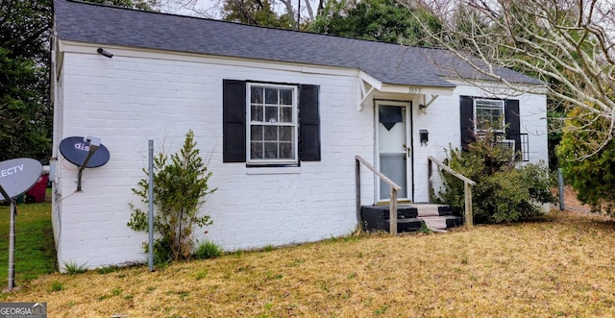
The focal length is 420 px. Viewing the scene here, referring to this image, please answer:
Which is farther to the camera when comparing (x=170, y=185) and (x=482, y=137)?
(x=482, y=137)

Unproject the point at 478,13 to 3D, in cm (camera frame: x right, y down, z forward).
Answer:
(284, -242, 697)

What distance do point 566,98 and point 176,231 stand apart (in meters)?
5.57

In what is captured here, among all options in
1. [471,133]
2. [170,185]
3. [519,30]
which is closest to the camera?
[170,185]

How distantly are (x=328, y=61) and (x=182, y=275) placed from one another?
4282 millimetres

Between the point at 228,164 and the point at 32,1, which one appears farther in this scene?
the point at 32,1

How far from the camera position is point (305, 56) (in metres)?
7.29

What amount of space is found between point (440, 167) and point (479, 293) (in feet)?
14.6

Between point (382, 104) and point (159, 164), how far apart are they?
4212 mm

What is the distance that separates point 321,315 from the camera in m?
3.56

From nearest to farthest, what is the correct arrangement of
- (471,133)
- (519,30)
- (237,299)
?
1. (237,299)
2. (519,30)
3. (471,133)

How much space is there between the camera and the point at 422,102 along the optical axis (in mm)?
8117

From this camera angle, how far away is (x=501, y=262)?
4.93 m

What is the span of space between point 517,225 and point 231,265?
5290 millimetres

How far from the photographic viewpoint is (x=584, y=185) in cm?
720

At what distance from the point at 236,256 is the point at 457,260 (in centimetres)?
302

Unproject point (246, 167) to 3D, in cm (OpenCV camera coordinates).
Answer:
(-95, 13, 651)

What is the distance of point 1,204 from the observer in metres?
14.1

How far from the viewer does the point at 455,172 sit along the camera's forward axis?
25.1ft

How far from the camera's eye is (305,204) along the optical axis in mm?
6949

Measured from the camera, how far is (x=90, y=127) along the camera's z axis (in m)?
5.54

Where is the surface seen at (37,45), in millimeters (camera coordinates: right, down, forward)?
(-11096, -4668, 17219)

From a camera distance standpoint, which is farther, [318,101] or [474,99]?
[474,99]
